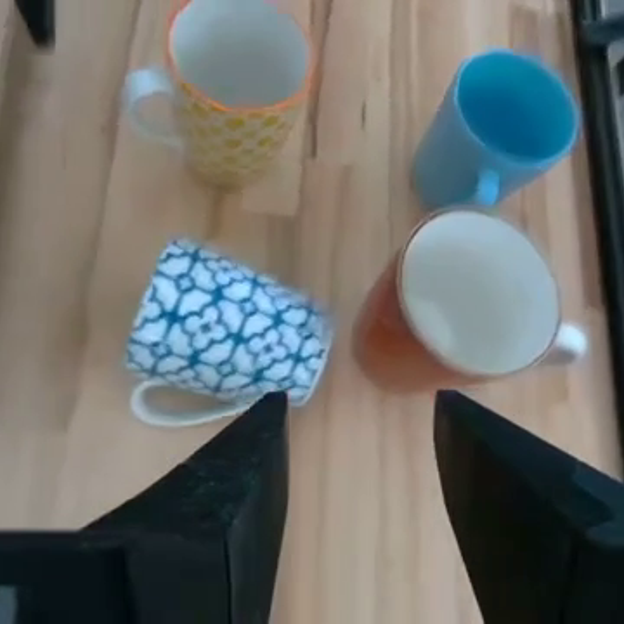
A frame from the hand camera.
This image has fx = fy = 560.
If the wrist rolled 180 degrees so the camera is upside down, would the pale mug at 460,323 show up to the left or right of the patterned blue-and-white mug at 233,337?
Left
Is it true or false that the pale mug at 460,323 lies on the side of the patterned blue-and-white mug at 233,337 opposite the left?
True
